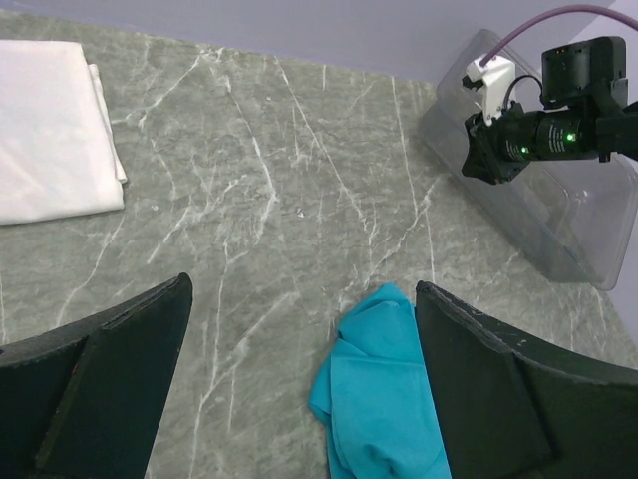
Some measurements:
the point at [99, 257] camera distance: 38.3 cm
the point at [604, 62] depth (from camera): 37.8 cm
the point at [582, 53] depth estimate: 38.4 cm
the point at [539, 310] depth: 63.0 cm
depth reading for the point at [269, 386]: 40.0 cm
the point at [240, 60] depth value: 58.6 cm
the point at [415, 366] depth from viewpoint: 40.0 cm
